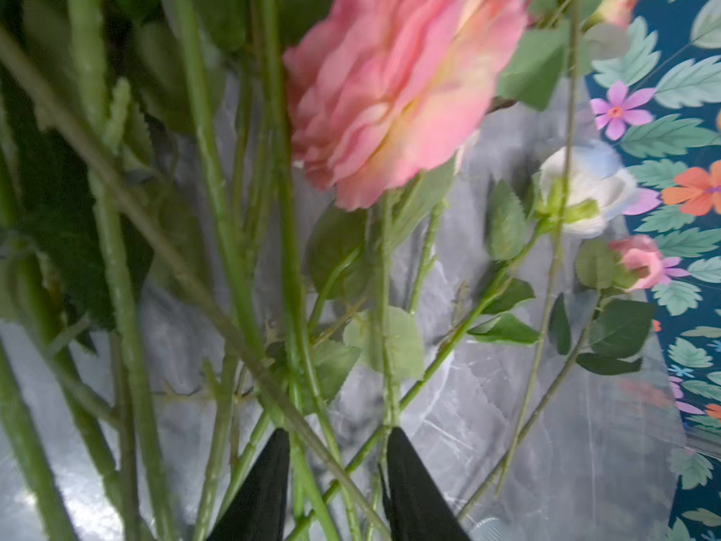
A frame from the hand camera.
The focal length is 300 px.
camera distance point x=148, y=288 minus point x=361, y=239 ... -3.3 cm.
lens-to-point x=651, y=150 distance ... 36.4 cm.
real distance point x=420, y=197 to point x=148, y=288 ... 11.8 cm.
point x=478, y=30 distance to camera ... 8.4 cm.
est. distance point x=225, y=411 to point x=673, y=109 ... 47.8 cm.
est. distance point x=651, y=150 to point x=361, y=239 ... 41.4 cm.
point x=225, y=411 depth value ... 11.6 cm.
